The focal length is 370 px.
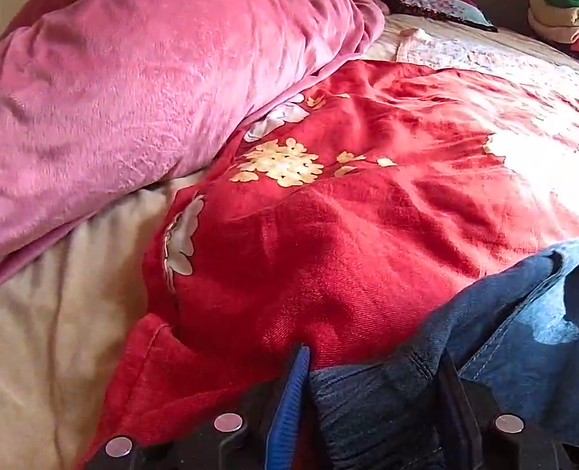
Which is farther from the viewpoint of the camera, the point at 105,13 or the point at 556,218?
the point at 556,218

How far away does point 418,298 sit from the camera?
159mm

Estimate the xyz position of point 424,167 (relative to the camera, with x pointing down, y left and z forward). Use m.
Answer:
(-0.052, -0.098, 0.260)

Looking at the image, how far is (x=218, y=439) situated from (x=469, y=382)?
6.6 centimetres

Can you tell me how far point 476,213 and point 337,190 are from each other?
3.37 inches

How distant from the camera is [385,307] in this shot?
0.156m

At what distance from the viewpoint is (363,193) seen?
211 mm

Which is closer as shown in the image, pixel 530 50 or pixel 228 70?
pixel 228 70

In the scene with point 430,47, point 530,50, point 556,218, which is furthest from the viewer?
point 530,50

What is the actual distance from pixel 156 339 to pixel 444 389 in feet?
0.466

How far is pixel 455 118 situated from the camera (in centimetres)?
33.7

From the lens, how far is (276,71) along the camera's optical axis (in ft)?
1.150

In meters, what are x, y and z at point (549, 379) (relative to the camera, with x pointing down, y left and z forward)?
(0.055, -0.097, 0.109)

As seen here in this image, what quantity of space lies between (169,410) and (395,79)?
51.5 centimetres

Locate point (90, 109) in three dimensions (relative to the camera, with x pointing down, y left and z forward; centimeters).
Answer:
(-7.5, 12.3, 19.3)

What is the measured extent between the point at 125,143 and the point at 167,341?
13.2 centimetres

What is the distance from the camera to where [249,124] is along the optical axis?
35.6 cm

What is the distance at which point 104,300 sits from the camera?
208 millimetres

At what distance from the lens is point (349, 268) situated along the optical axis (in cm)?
16.9

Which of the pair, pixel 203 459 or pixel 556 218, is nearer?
pixel 203 459

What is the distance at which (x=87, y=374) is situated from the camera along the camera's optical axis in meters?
0.170

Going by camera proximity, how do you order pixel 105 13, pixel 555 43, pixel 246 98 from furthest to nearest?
1. pixel 555 43
2. pixel 246 98
3. pixel 105 13

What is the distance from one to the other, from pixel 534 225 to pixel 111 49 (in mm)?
288
